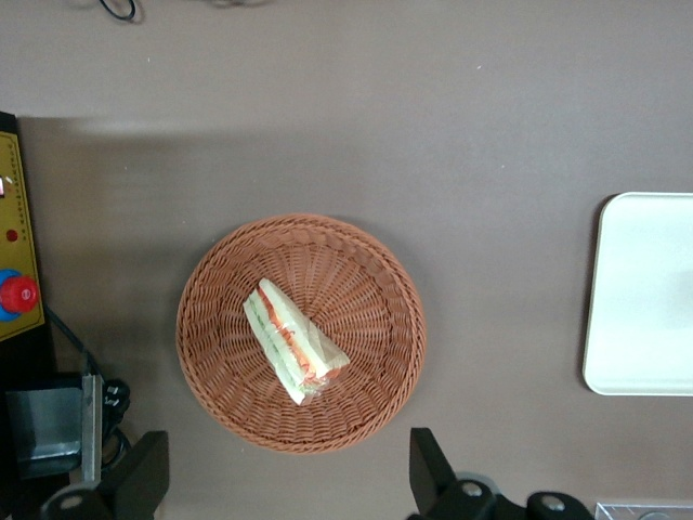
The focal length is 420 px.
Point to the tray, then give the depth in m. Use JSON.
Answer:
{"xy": [639, 294], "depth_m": 0.541}

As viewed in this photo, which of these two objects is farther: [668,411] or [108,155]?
[668,411]

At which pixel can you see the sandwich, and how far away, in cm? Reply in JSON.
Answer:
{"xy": [293, 341], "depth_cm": 44.6}

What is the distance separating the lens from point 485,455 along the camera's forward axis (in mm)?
577

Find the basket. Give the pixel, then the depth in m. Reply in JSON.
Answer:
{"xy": [368, 271], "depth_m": 0.514}

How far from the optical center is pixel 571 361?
21.90 inches

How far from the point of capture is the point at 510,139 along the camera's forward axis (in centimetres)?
51.0

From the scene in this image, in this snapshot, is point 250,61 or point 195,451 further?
point 195,451

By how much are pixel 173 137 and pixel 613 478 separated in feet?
2.43

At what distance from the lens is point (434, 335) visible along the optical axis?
1.801 ft

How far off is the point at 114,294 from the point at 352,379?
32.4 centimetres

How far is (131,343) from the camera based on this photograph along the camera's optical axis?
1.789 feet

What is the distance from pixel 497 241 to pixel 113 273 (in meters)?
0.49

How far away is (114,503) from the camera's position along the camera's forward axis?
10.9cm

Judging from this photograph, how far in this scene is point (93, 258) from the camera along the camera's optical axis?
0.53 meters

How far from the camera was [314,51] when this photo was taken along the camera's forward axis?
492 millimetres

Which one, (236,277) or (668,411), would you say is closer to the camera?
(236,277)

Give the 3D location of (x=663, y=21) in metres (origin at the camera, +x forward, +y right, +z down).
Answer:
(0.490, 0.366, -0.285)

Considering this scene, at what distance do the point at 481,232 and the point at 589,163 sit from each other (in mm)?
156

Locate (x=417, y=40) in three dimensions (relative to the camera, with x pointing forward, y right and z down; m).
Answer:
(0.491, 0.080, -0.264)
